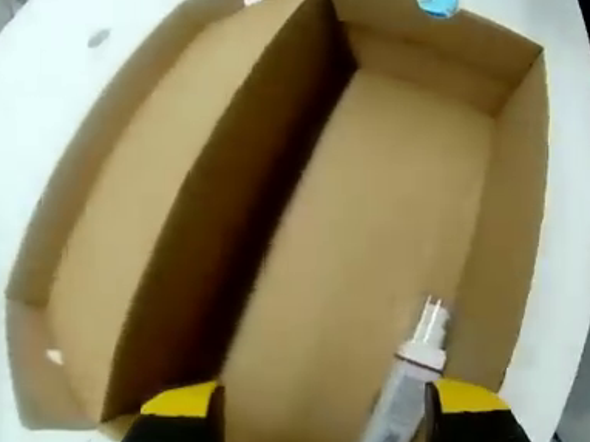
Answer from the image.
- what's the real distance the spot at (264, 441) to the spot at (298, 433)
Measure in m. No need to be exact.
= 0.02
- Range to the spot at (298, 433), in m? No need to be exact.
= 0.18
- Give me the range from the camera to the spot at (207, 178). Measure in m. No need to be exact.
= 0.15
- Let me know the depth of the spot at (442, 119). Measure in m. No need to be exact.
= 0.23
